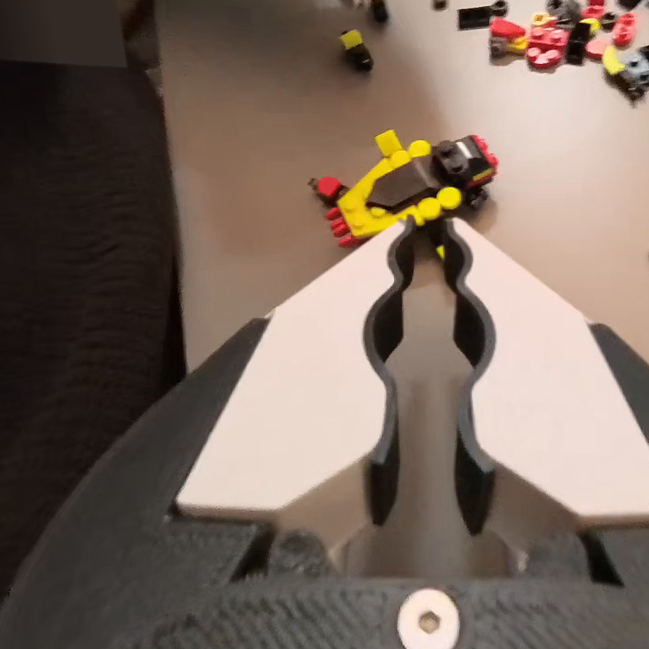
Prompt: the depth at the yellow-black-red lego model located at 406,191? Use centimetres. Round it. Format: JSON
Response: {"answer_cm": 18}

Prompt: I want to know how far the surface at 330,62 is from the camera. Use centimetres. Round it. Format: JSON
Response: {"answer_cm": 24}

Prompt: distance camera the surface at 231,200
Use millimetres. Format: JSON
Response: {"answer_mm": 232}

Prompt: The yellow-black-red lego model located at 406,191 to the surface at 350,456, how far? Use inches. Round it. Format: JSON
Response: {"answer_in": 5}

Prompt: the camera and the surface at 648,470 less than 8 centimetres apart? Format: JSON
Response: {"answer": true}

